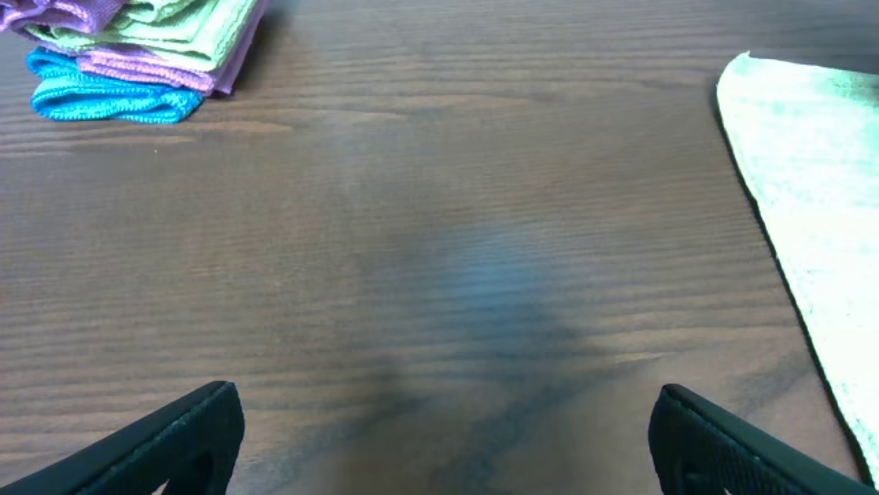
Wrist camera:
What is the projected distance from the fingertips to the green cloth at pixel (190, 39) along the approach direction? ~21.2 cm.
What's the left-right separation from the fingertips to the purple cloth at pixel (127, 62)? 18.4 cm left.
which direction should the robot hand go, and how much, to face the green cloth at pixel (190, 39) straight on 14.6 cm left, 6.9 cm up.
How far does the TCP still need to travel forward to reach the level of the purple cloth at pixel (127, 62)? ~20.7 cm.
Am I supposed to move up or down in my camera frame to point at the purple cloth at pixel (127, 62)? Up.
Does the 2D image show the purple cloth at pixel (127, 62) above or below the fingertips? Above.
